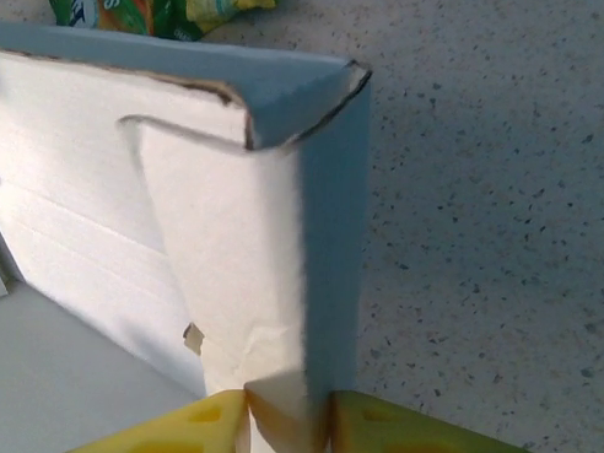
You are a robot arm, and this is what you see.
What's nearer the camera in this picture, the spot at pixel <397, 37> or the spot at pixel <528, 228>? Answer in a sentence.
Of the spot at pixel <397, 37> and the spot at pixel <528, 228>, the shallower in depth is the spot at pixel <528, 228>.
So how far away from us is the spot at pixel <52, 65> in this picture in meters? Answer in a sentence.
The spot at pixel <52, 65> has a depth from the camera of 0.103 m.
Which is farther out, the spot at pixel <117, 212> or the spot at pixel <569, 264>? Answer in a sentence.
Of the spot at pixel <117, 212> and the spot at pixel <569, 264>, the one farther from the camera is the spot at pixel <569, 264>.
